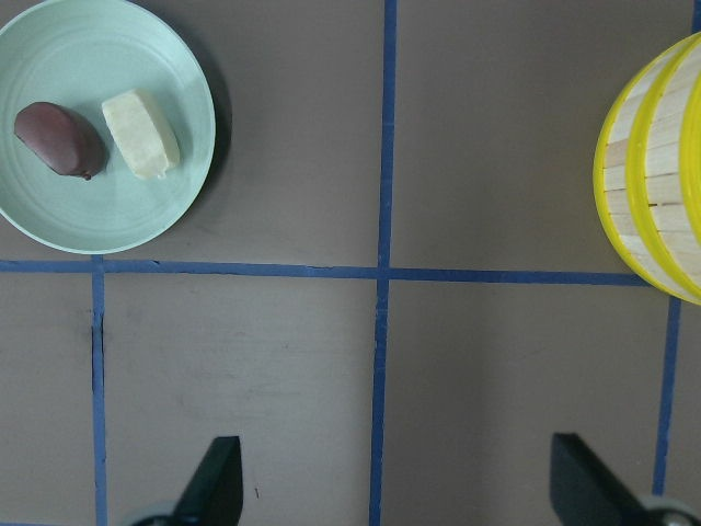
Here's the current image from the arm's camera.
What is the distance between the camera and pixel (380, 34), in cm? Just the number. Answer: 40.6
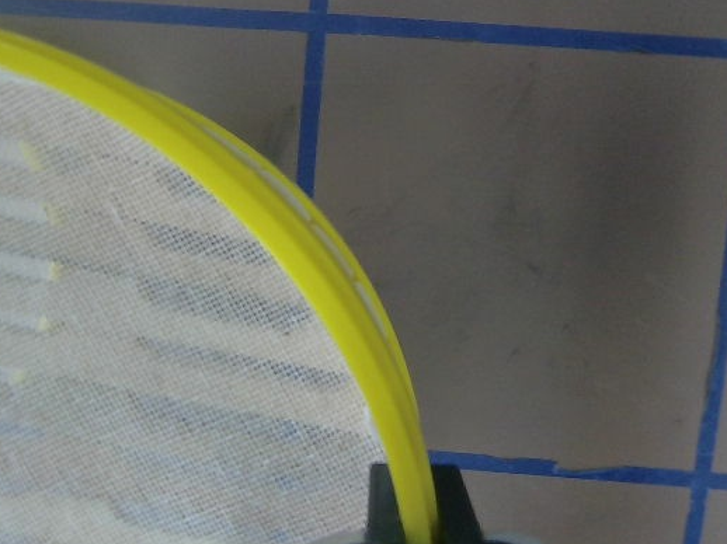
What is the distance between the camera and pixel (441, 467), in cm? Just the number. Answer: 15.3
